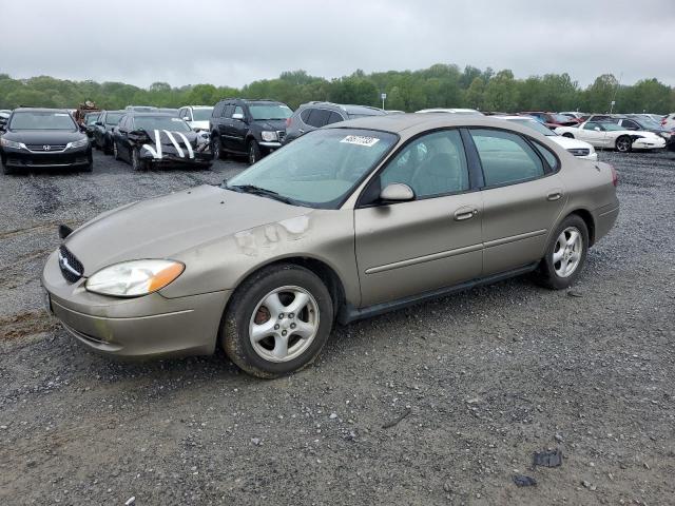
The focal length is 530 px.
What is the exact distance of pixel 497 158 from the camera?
418cm

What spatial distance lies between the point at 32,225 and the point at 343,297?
19.1ft

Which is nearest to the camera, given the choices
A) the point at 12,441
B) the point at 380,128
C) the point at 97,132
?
the point at 12,441

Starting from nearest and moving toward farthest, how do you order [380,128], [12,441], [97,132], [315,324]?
[12,441], [315,324], [380,128], [97,132]

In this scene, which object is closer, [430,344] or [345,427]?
[345,427]

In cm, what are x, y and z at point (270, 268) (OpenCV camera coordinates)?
(-39, 9, 308)

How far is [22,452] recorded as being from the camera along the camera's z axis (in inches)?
101

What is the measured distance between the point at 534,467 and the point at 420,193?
1.90 m

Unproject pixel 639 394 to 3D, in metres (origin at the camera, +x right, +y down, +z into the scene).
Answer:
(1.76, 0.83, 3.09)

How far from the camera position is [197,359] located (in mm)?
3447

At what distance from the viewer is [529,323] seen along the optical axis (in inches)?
161

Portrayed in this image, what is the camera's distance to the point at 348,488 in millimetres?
2342

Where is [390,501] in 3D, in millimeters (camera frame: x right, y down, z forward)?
(228, 1062, 2266)

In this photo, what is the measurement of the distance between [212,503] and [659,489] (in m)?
1.95

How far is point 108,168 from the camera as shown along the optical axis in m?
13.5

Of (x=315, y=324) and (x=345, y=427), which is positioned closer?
(x=345, y=427)

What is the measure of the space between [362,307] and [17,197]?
8.32 m

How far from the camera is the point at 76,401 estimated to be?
9.80 feet

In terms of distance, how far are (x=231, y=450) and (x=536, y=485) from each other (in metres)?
1.43

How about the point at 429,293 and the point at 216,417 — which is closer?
the point at 216,417

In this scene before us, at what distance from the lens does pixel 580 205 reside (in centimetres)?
463

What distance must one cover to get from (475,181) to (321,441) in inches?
88.8

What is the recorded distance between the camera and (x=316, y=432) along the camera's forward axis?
2.73 meters
